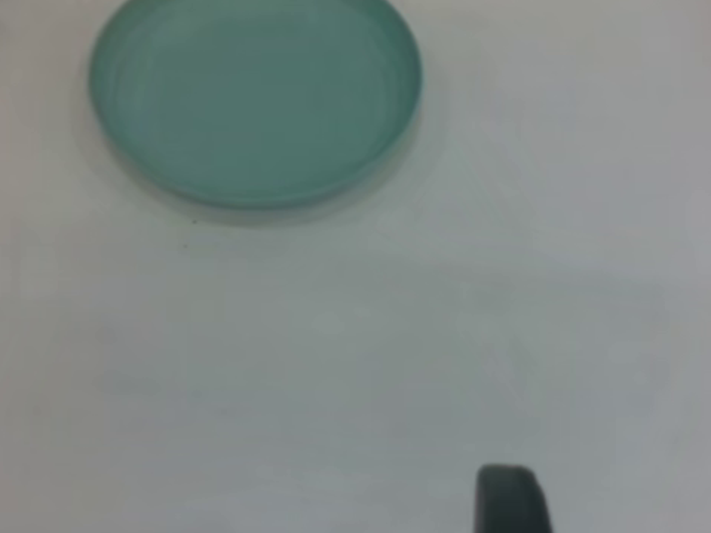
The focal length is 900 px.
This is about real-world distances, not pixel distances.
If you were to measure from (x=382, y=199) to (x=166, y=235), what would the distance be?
0.129 meters

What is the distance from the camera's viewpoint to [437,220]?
1.773 feet

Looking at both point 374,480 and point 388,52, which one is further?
point 388,52

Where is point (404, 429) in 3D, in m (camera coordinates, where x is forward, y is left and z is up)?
(0.466, -0.025, -0.085)

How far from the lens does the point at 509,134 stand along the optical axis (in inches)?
22.82

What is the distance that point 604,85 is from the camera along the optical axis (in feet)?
1.991

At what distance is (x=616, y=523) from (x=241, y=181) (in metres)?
0.279

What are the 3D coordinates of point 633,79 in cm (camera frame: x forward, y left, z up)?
(61.2, -18.4, 12.4)

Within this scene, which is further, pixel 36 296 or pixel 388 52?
pixel 388 52

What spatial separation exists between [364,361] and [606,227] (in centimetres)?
17.2

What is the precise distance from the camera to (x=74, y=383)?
18.47 inches

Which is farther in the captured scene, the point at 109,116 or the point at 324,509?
the point at 109,116

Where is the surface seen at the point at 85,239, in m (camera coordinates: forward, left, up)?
(0.518, 0.154, 0.015)

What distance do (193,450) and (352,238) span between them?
0.156 metres

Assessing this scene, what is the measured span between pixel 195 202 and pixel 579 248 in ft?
0.748

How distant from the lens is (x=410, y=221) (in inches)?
21.21

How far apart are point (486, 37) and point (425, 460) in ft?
1.016

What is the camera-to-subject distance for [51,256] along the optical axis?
510 millimetres

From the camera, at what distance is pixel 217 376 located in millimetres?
476

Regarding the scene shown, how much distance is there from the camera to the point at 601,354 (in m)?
0.496

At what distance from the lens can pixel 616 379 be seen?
19.21 inches
